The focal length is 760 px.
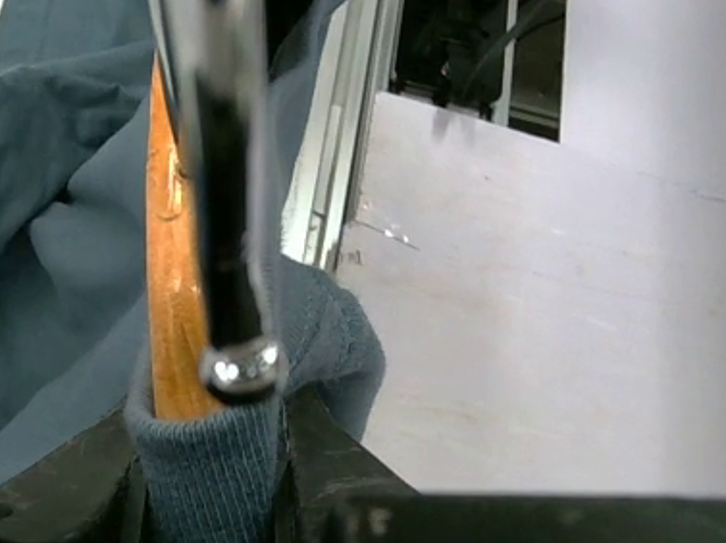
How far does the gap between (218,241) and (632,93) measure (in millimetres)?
505

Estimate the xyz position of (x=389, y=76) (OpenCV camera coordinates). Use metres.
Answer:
(0.015, -0.121, 0.478)

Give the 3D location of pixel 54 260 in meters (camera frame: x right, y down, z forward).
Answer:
(-0.152, -0.005, 0.358)

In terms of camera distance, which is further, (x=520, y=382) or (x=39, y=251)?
(x=520, y=382)

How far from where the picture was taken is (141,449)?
8.0 cm

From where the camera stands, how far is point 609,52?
0.536m

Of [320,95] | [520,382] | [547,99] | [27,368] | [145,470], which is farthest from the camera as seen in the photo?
[547,99]

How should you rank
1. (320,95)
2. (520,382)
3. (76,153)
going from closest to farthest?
(76,153) < (520,382) < (320,95)

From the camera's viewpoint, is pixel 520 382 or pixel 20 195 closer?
pixel 20 195

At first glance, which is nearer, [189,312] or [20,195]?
[189,312]

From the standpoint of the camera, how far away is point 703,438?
0.451 metres

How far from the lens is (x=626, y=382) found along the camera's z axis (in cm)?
45.0

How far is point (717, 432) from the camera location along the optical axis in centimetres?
45.5

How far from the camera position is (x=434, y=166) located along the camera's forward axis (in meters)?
0.465

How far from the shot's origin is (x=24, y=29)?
0.419 m

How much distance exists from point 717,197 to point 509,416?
215mm

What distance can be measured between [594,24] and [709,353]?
0.232 meters

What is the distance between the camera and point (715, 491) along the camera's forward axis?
441 mm

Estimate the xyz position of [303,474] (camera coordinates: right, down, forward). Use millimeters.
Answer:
(-7, 24, 87)

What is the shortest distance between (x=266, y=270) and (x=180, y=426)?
1.9 cm

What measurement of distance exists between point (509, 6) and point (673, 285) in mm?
207

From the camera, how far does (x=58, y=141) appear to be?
382 millimetres

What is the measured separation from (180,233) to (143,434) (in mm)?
22
